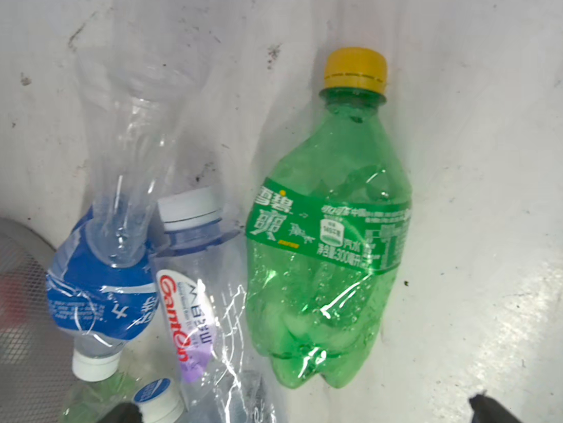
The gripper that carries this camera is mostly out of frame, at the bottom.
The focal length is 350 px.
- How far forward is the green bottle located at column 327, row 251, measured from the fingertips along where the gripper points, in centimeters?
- It's 7.7 cm.
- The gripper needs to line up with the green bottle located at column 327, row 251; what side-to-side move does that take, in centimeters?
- About 1.4 cm to the right, I think.
